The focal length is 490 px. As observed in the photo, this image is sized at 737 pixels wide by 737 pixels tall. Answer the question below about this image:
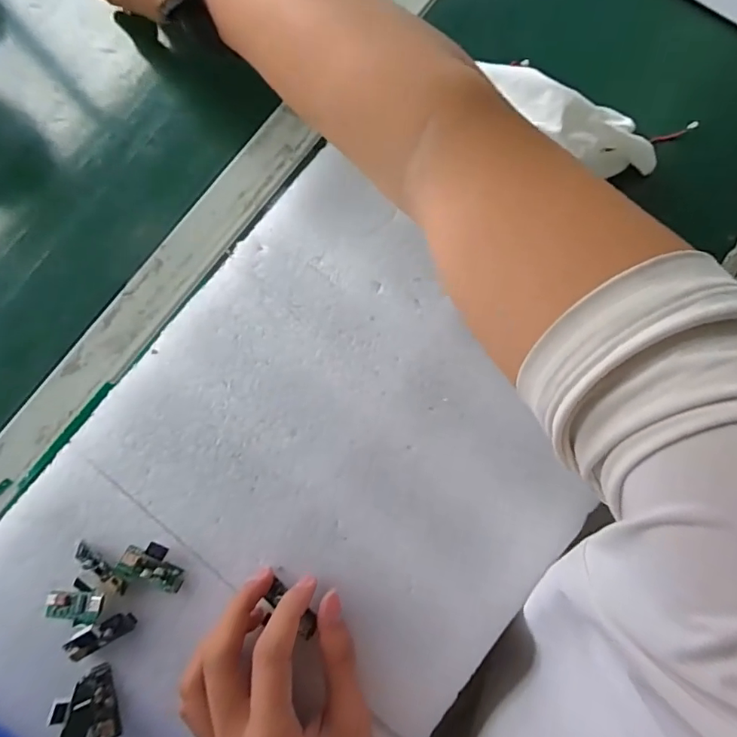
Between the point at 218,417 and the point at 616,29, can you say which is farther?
the point at 616,29

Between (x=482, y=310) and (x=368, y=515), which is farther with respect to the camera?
(x=368, y=515)

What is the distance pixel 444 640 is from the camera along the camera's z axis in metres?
0.286

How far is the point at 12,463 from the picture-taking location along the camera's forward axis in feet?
1.126

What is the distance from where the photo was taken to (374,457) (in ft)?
0.974

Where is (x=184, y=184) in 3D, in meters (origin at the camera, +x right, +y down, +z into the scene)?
(-0.147, -0.147, 0.391)

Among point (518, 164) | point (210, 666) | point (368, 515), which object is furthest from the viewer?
point (368, 515)

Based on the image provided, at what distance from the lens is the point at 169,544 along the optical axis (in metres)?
0.295

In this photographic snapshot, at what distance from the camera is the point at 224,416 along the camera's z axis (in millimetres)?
305

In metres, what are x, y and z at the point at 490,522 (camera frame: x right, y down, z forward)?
(0.072, 0.090, 0.287)

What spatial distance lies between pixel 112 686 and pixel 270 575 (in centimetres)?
11.4

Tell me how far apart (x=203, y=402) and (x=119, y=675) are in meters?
0.165

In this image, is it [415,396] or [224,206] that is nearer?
[415,396]

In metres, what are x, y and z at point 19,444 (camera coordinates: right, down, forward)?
(-0.246, 0.054, 0.346)

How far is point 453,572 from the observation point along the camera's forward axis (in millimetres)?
287

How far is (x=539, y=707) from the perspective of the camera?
0.846ft

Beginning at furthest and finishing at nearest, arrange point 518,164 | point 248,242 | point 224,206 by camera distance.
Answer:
point 224,206 > point 248,242 > point 518,164

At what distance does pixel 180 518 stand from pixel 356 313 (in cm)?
16.6

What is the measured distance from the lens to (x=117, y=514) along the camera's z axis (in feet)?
0.978

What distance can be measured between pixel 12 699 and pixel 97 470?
0.144 metres

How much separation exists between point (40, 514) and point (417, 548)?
231mm

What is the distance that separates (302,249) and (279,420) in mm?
113

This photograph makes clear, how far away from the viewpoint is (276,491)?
0.979 ft
